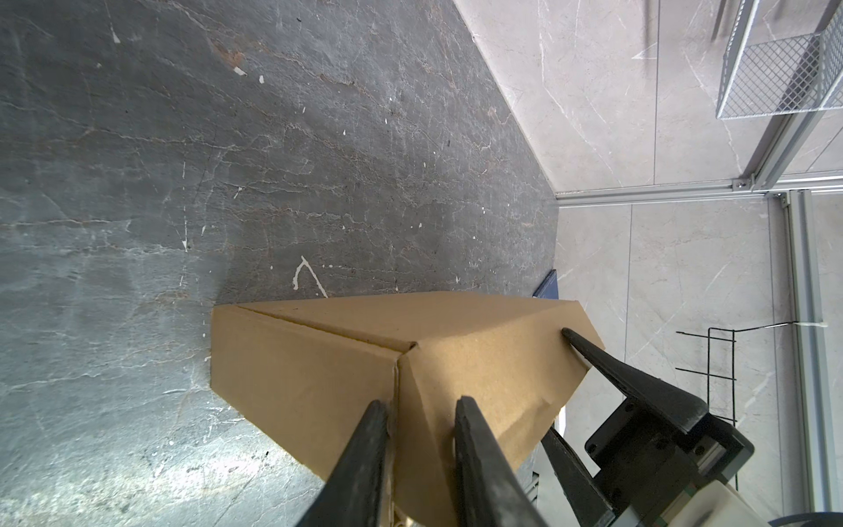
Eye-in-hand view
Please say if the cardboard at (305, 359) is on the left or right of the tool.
left

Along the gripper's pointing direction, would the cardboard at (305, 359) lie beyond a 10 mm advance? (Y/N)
Y

